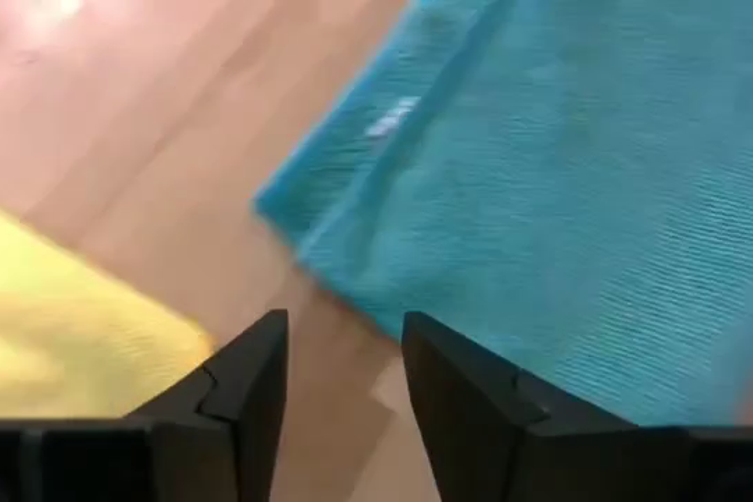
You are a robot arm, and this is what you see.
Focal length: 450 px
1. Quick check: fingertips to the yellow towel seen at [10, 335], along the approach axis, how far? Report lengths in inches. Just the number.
1.0
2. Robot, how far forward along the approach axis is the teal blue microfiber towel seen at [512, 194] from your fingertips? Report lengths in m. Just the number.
0.053
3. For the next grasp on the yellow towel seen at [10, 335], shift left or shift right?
left
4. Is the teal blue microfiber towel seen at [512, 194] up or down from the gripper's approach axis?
up
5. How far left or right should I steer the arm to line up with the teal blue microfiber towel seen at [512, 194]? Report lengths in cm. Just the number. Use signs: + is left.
-5.7
